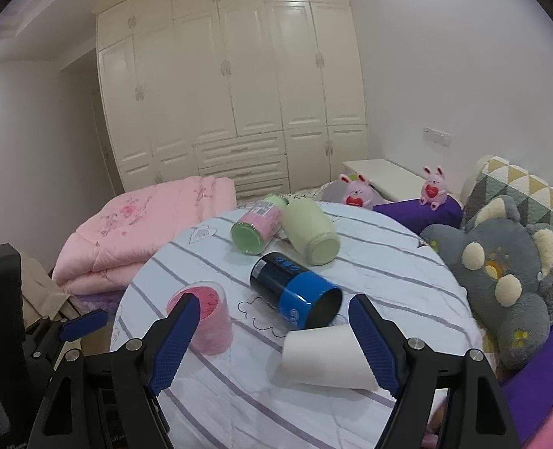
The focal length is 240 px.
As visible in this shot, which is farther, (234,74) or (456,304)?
(234,74)

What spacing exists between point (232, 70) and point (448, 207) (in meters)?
1.810

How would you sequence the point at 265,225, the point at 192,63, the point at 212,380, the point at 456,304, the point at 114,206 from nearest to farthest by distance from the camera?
the point at 212,380, the point at 456,304, the point at 265,225, the point at 114,206, the point at 192,63

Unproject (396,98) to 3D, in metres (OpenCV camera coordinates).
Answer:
(0.872, -0.931, 1.383)

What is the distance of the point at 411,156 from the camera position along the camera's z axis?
4.622 feet

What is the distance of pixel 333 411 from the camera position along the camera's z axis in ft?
0.536

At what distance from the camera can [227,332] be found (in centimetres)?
24.0

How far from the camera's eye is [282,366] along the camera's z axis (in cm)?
18.5

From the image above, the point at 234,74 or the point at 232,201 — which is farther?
the point at 234,74

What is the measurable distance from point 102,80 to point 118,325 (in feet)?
7.530

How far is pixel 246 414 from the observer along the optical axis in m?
0.170

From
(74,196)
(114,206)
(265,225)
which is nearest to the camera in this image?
(265,225)

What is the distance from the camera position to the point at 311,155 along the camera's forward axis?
6.765 feet

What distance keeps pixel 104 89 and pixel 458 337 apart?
101.62 inches

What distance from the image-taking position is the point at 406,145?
4.733 feet

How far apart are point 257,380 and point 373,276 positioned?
21.8 centimetres

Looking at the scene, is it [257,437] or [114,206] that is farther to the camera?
[114,206]

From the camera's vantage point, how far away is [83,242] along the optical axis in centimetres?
81.6

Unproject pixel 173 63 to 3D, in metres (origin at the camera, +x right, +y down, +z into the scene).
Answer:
(-0.848, -1.363, 1.499)

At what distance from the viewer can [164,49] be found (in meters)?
1.413

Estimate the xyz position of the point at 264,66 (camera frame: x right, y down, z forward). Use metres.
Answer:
(-0.092, -1.318, 1.633)

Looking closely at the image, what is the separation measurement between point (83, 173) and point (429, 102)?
3614mm

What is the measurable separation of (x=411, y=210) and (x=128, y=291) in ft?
2.902
